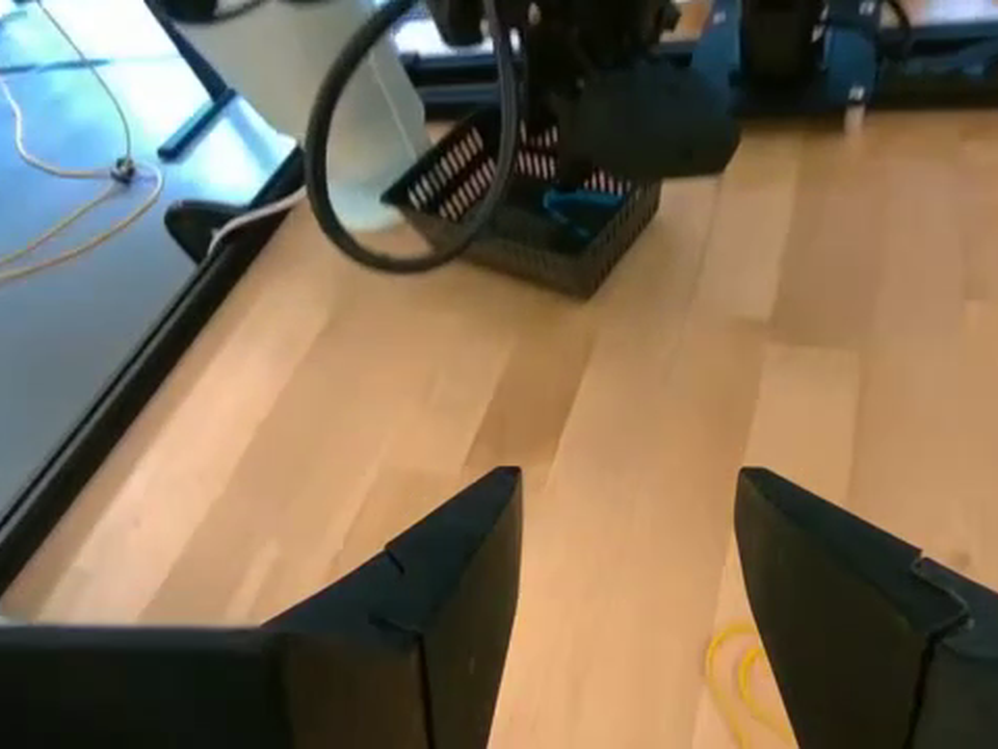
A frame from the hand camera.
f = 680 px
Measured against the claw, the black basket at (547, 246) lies left.
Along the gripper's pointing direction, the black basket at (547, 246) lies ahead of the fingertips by 31.1 centimetres.
